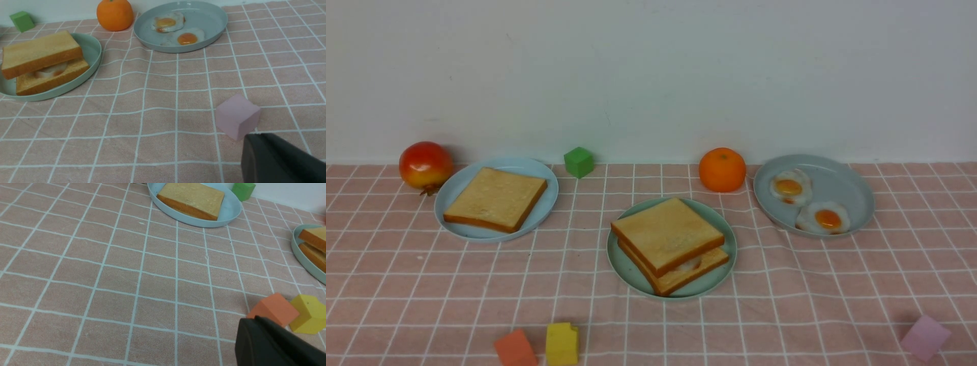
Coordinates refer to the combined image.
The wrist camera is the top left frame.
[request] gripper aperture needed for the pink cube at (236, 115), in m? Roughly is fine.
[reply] approximately 0.05 m
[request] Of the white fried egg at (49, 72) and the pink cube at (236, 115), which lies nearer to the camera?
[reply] the pink cube
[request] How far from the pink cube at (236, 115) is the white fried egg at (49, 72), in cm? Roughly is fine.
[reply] approximately 30 cm
